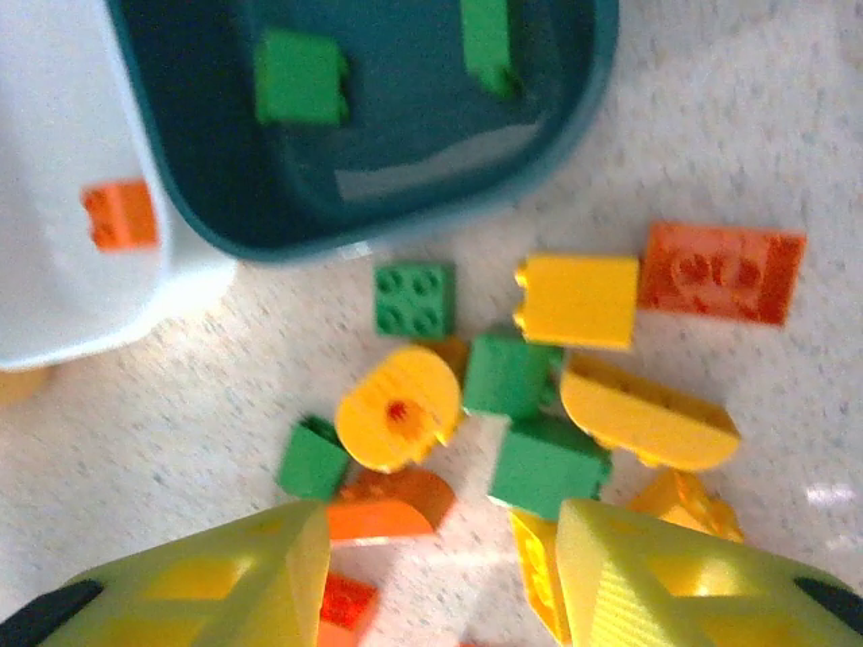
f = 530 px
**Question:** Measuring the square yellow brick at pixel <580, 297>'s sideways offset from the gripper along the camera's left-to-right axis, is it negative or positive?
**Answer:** Positive.

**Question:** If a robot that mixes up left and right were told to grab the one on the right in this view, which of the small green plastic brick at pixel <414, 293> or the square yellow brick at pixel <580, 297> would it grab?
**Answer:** The small green plastic brick.

